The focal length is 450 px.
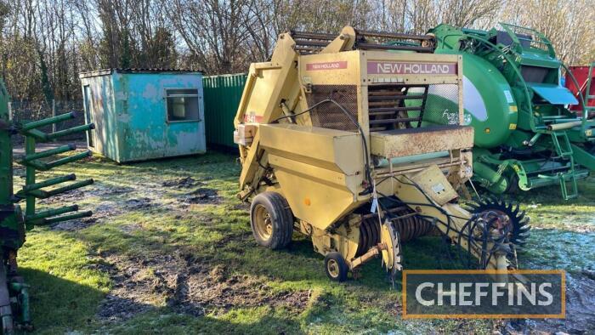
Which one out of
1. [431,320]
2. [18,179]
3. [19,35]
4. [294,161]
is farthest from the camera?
[19,35]

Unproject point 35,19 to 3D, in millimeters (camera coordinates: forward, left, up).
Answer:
(18250, 10619, 6007)

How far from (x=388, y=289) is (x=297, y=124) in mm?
1886

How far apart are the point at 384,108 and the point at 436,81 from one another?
0.56 m

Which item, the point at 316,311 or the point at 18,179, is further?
the point at 18,179

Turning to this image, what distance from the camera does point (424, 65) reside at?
4238 millimetres

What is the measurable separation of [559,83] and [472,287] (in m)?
5.29

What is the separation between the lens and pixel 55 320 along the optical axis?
12.1 ft

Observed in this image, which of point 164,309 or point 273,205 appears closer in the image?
point 164,309

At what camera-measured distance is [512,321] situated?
11.7 ft

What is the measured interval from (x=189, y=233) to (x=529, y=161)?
534 centimetres

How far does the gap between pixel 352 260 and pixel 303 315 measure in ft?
2.46

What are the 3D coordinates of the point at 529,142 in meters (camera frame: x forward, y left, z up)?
(6.76, -3.49, 0.38)

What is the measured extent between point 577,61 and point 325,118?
19204mm

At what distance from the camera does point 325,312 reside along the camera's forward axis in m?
3.76

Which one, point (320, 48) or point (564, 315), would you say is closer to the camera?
point (564, 315)

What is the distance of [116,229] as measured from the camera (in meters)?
6.10

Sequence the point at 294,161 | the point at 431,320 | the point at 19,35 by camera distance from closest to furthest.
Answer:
1. the point at 431,320
2. the point at 294,161
3. the point at 19,35

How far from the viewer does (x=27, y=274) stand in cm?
457

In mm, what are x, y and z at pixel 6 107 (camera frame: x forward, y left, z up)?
(3787, 2446, 504)

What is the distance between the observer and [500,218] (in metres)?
3.83

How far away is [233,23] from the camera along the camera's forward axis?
57.4 ft

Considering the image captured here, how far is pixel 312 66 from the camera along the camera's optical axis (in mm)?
4402
